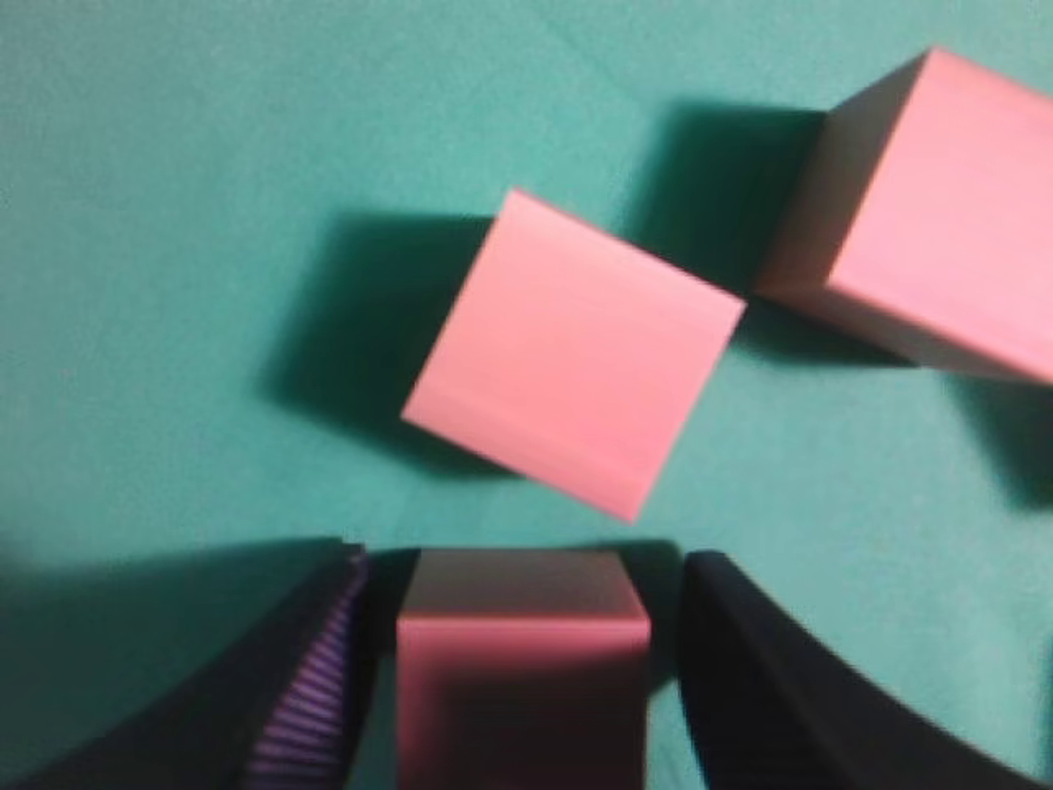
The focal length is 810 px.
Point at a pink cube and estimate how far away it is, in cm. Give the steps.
Pixel: (579, 346)
Endpoints: (456, 302), (687, 415)
Size in pixels = sqrt((687 - 456)^2 + (415 - 302)^2) = 257 px
True size ≈ 3.0 cm
Depth = focal length * true size / size in pixels = 810 * 3.0 / 257 = 9.5 cm
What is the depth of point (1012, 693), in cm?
12.9
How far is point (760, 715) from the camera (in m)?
0.09
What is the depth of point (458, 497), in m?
0.12
